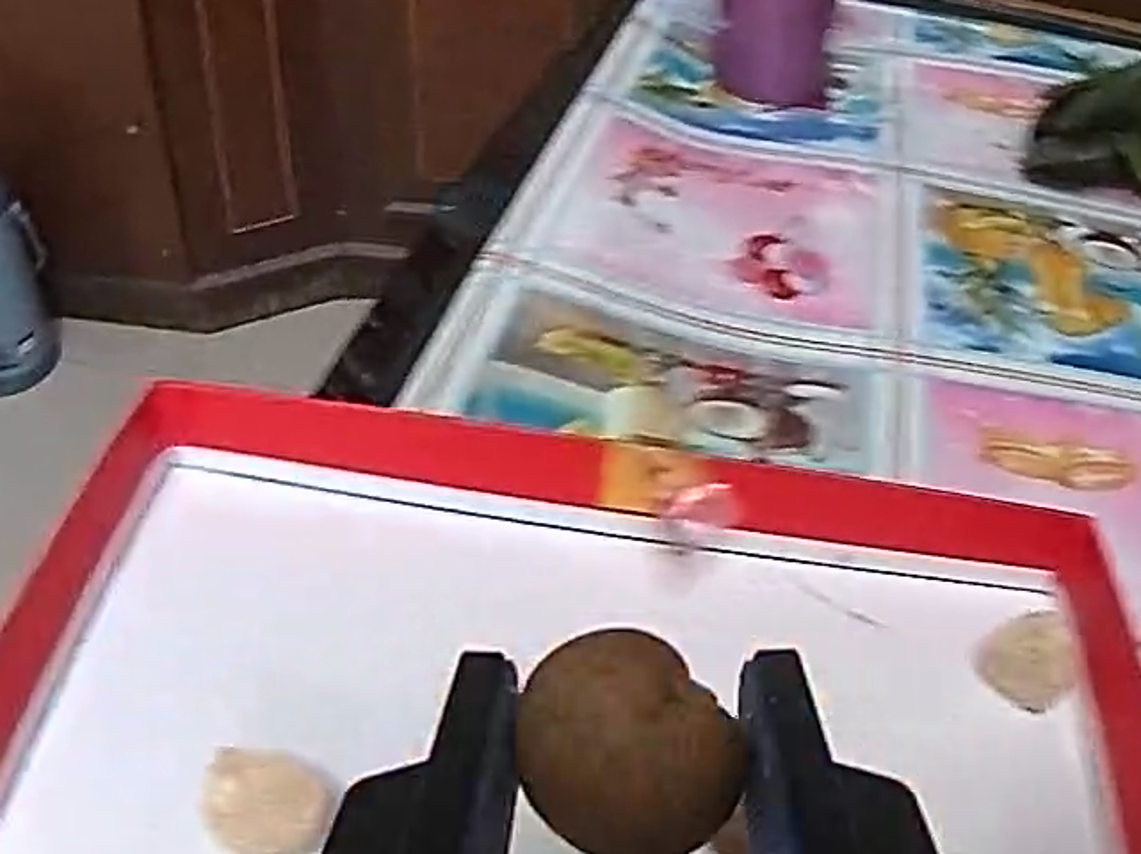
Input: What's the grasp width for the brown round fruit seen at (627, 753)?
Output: 22 millimeters
